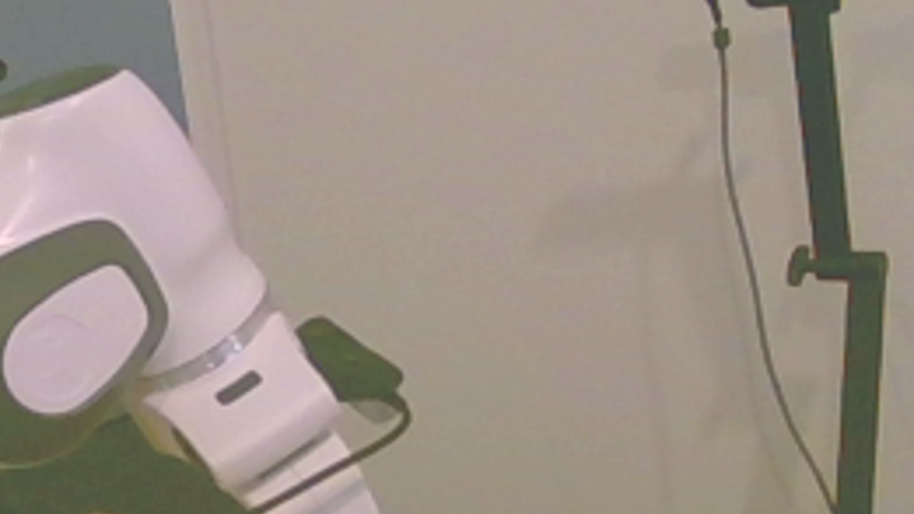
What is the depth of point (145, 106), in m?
0.584
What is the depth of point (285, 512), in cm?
59.1
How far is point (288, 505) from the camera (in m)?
0.591
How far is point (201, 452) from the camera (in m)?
0.593
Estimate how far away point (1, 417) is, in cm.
53.6
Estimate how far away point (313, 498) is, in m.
0.593
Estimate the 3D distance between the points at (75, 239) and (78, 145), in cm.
4.1
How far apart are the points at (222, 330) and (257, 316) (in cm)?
2.0
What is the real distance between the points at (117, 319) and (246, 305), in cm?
7.9
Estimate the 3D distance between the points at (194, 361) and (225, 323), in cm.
2.2
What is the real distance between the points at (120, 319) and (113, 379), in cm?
2.4
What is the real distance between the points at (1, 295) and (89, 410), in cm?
5.9
